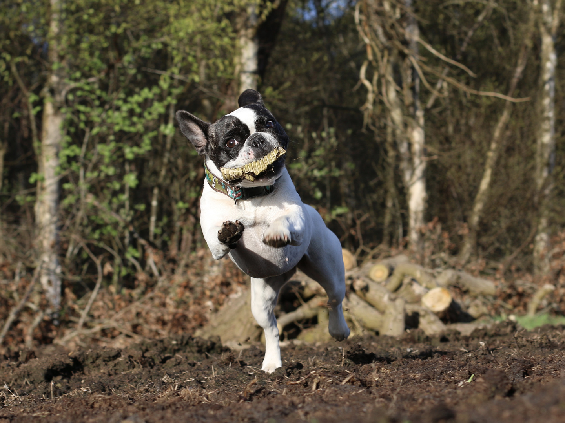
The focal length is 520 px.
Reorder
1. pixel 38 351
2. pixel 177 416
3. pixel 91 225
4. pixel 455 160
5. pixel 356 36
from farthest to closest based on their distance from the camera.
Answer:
pixel 356 36 → pixel 455 160 → pixel 91 225 → pixel 38 351 → pixel 177 416

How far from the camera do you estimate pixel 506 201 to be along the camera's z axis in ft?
39.8

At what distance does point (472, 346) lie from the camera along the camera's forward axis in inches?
199

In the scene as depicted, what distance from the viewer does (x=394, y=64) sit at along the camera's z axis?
14.7 m

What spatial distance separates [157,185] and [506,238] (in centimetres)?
843

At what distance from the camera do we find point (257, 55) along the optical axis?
9776mm

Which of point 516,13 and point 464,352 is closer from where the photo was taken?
point 464,352

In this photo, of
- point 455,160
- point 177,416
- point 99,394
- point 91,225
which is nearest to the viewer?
point 177,416

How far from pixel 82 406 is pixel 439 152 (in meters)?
8.22

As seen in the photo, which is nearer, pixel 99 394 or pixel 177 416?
pixel 177 416

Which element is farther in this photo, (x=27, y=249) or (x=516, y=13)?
(x=516, y=13)

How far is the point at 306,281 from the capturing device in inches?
288

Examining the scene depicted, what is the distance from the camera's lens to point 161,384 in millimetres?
3684

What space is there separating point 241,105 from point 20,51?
377 inches

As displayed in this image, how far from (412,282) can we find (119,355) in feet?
14.7

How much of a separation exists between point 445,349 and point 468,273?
6.07m

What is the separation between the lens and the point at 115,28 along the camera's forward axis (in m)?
10.1

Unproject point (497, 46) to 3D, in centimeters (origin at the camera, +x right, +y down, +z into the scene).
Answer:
(559, -428, 1366)

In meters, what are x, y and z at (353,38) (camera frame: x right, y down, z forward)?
(2.72, -6.62, 20.01)

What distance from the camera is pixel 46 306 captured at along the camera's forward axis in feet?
27.7

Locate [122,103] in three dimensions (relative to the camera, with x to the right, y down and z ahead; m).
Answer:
(-3.05, -2.05, 9.90)

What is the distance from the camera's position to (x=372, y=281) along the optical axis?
7401mm

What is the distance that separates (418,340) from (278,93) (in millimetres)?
7272
